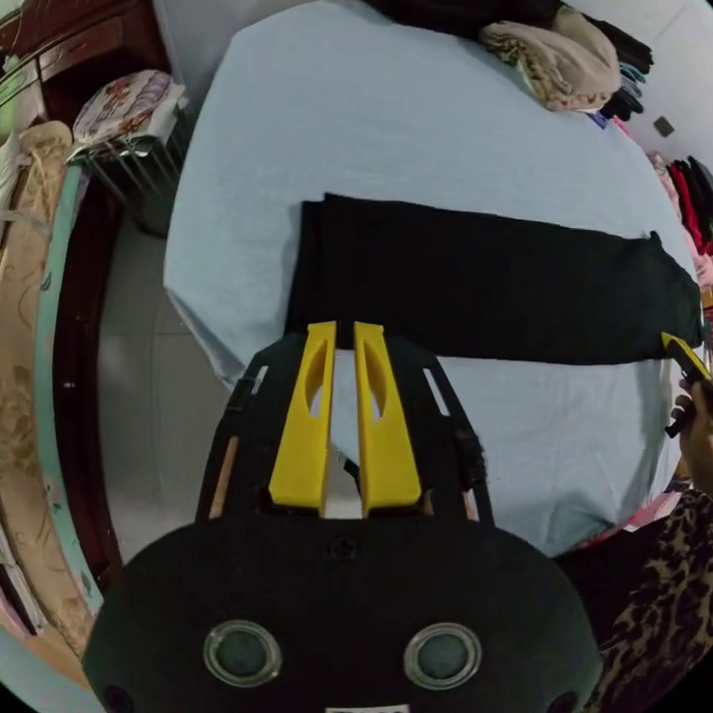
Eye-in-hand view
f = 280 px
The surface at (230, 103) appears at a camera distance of 20 cm.
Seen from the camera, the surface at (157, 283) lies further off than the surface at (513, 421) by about 68 cm.
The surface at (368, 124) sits 22 cm from the camera.
